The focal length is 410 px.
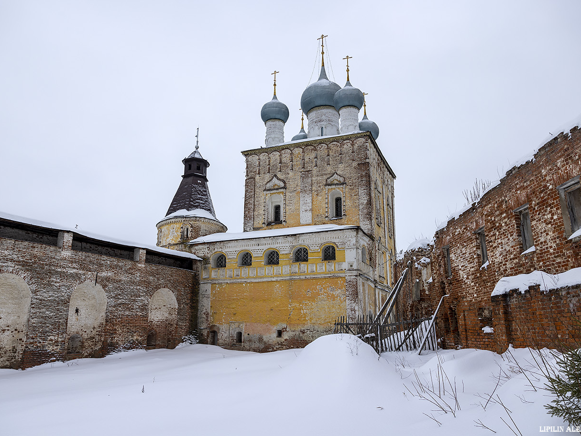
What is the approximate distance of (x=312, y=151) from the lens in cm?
2213

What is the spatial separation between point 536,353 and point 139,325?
13325 mm

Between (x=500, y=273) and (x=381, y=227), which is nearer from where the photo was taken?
(x=500, y=273)

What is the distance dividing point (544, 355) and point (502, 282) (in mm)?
1532

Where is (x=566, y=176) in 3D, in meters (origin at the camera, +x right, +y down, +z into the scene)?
(3.70, -0.56, 5.58)

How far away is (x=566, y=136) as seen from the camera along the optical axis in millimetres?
5591

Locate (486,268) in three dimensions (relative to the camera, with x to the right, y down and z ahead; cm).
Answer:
(374, 96, 793)

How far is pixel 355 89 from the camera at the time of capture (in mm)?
23710

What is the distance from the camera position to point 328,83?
24136mm

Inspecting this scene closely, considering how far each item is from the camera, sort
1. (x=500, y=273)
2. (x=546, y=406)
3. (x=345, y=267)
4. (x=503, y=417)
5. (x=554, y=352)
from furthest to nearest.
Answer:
(x=345, y=267) > (x=500, y=273) > (x=554, y=352) > (x=503, y=417) > (x=546, y=406)

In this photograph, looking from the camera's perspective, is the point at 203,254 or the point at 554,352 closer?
the point at 554,352

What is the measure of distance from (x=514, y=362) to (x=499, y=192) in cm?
303

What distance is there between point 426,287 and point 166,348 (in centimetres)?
1061

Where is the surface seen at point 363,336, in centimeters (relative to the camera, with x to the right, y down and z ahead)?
(195, 316, 1101)

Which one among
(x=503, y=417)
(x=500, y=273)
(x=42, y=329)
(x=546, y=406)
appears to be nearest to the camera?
(x=546, y=406)

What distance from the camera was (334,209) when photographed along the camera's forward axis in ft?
69.8

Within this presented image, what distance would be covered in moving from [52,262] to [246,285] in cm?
786

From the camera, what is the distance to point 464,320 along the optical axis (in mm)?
8669

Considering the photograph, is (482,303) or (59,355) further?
(59,355)

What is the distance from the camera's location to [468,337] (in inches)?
327

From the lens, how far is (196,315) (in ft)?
59.9

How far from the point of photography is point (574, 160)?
17.9 ft

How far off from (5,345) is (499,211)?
13.1m
